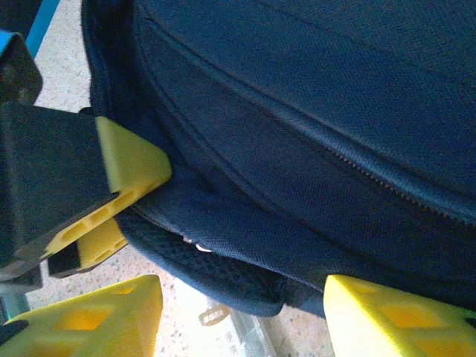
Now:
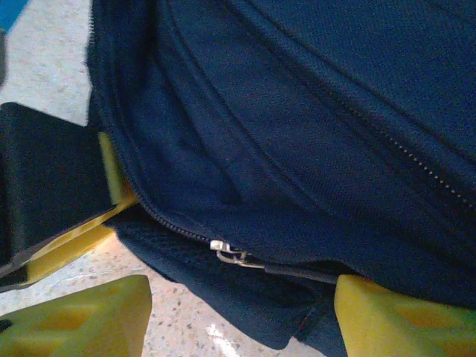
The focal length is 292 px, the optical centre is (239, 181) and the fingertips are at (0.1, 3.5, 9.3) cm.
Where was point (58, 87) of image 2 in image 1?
[76, 72]
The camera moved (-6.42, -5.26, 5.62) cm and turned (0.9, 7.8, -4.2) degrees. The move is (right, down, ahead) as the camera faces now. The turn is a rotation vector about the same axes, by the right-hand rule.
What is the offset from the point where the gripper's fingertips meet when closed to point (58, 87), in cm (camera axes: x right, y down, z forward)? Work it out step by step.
Match in image 1: (76, 72)
Lens distortion: small
With the camera's turn undone = (76, 72) rotated by (-0.9, -7.8, 4.2) degrees = (30, 54)
Parallax in y = 54 - 87 = -33 px
Pixels from centre = 54 - 181 = -127 px
Depth = (focal length · move down - pixels from centre · move ahead) / parallax = (292 · (-5.26) - (-127) · 5.62) / (-33) = (-1535.92 - (-713.74)) / (-33) = -822.18 / (-33) = 24.9 cm
Right of the camera ≈ -15.6 cm
Down from the camera ≈ -8.2 cm
Offset = (right, down, depth) - fingertips = (-15.6, -8.2, 24.9) - (0.1, 3.5, 9.3) = (-15.7, -11.7, 15.6) cm
Would closing now pinch that exact spot? no
